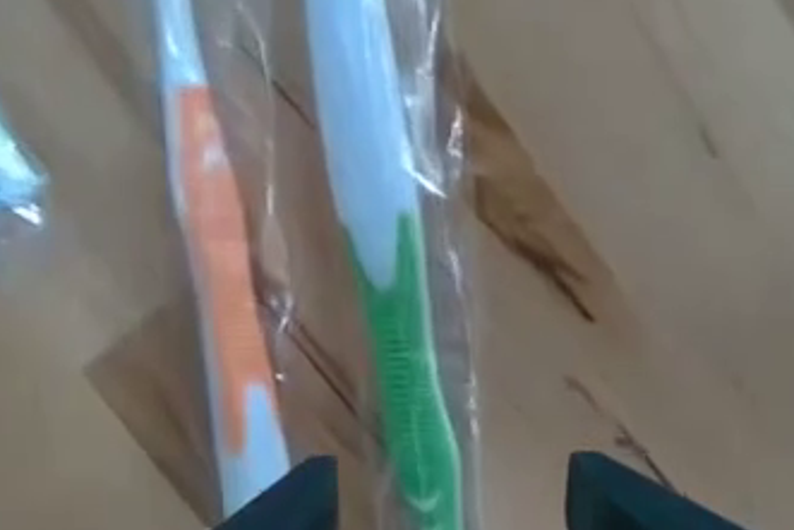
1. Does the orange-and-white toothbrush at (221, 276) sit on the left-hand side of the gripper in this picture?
yes
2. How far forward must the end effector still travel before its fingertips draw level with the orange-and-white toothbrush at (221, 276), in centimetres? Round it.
3 cm
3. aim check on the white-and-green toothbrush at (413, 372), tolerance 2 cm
yes
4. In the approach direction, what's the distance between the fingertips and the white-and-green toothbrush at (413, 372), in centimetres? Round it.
2 cm
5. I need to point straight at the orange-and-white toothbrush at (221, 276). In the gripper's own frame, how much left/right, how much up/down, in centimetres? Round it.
4 cm left, 2 cm up
